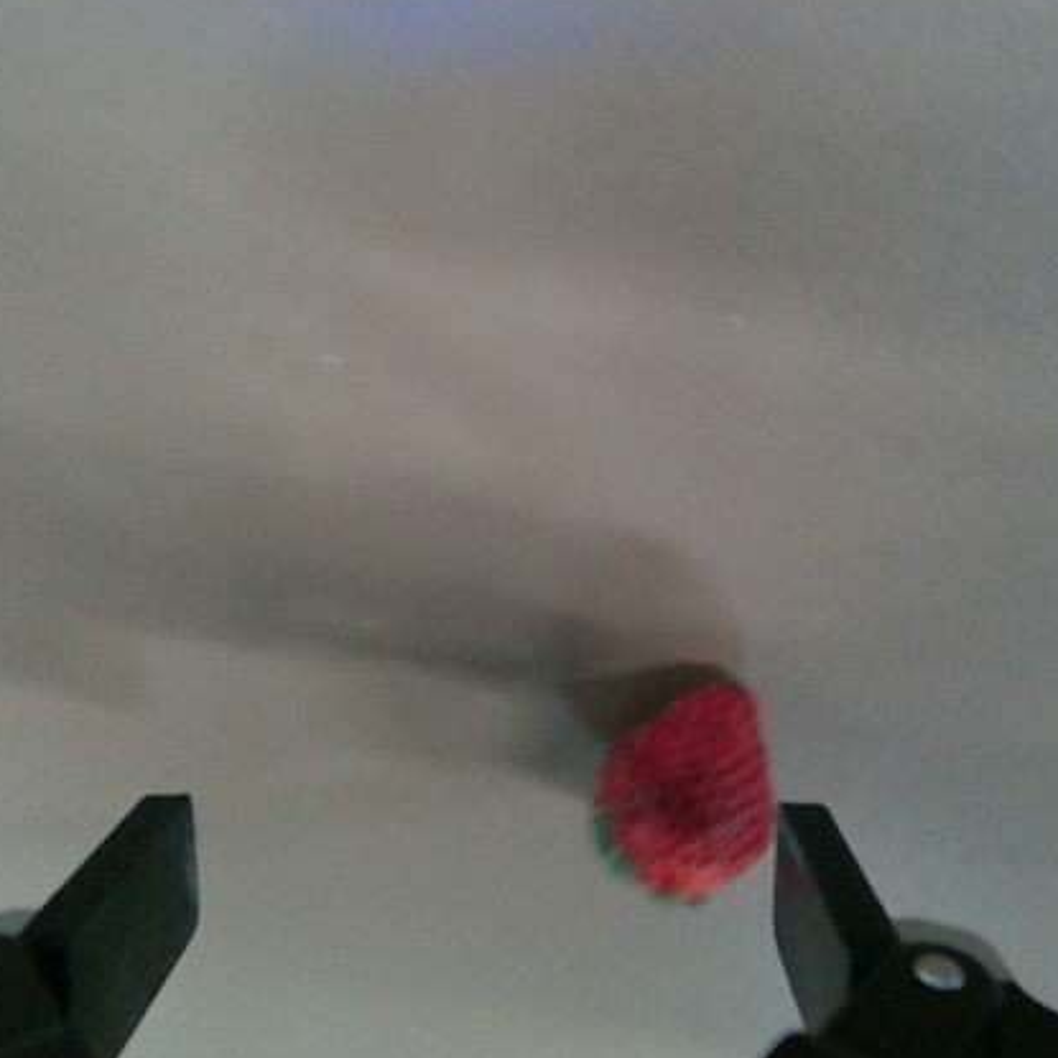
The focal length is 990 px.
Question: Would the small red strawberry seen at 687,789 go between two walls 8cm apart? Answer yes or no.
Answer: yes

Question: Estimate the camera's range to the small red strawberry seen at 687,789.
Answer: Estimated at 7in.

